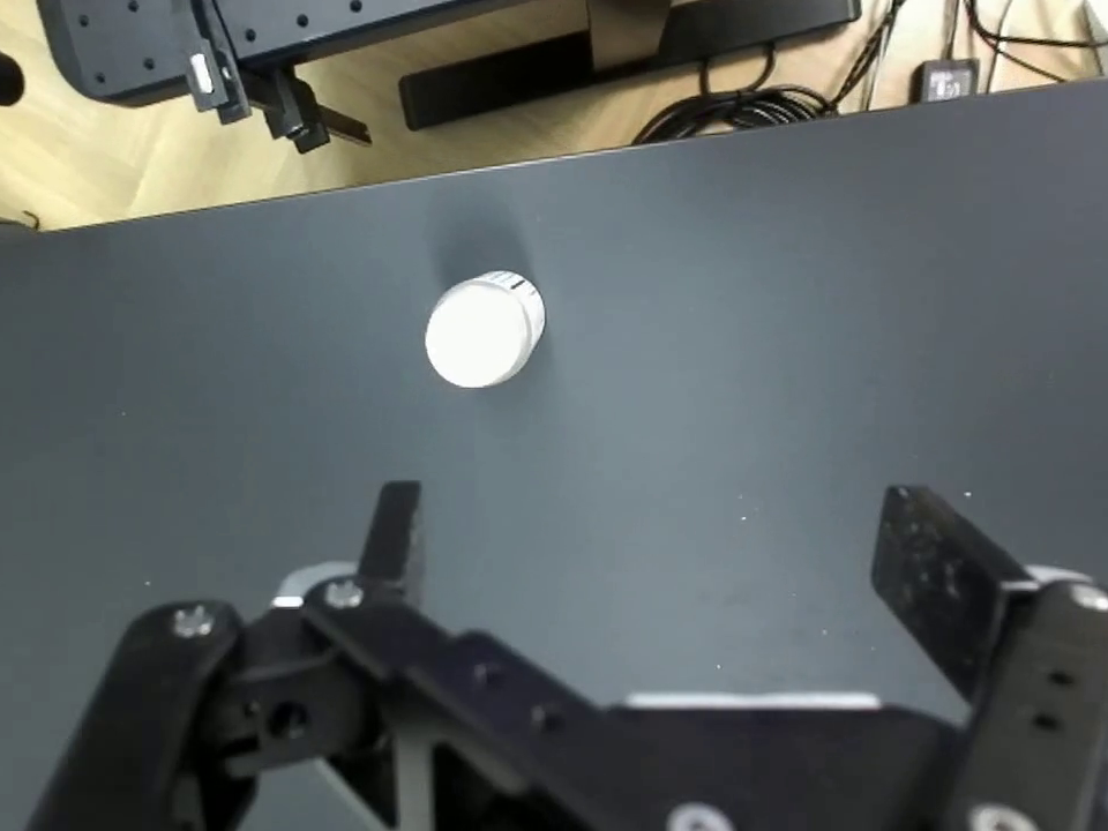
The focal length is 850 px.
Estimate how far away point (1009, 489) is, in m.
0.467
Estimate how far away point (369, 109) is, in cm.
119.7
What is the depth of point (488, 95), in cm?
114.4
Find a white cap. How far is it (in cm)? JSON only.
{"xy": [485, 327], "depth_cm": 37.6}
